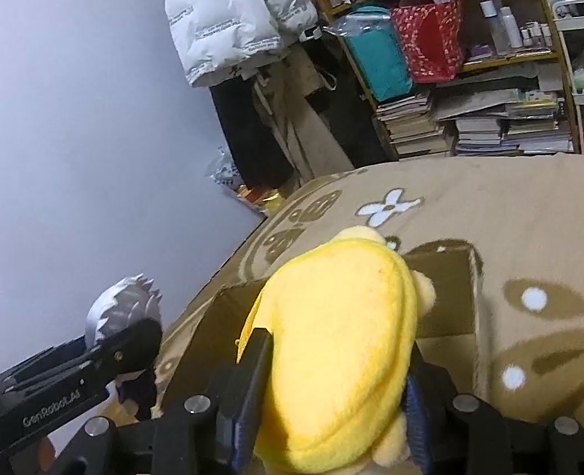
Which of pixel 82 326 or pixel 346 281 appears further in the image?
pixel 82 326

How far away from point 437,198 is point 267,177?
90.9cm

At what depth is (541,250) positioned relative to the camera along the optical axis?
298 millimetres

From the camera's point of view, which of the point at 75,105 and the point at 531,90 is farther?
the point at 75,105

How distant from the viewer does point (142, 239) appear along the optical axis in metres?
1.23

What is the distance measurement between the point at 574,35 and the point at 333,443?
1.22 meters

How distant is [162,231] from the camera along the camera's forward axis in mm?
1283

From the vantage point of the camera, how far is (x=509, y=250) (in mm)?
323

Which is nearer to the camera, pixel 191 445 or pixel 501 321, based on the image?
pixel 191 445

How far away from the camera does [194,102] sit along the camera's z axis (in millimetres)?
1305

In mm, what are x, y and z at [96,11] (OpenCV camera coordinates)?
(-804, -885, 997)

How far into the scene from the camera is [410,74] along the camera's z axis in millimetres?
959

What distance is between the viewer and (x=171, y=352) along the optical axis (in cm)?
52.7

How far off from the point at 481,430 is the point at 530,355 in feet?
0.78

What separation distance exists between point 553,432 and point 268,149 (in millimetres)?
1258

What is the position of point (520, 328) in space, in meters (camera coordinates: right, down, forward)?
(0.200, 0.080, 0.253)

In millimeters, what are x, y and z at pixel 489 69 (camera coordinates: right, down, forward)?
(605, -541, 876)

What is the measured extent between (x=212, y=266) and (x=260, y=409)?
1393mm

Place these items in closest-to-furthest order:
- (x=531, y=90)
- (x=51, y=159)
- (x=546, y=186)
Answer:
(x=546, y=186), (x=531, y=90), (x=51, y=159)

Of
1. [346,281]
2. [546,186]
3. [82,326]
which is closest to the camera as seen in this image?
[346,281]

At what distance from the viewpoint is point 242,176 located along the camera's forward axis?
1307 millimetres

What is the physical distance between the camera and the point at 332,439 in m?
0.08

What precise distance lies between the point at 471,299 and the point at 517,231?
0.16 metres
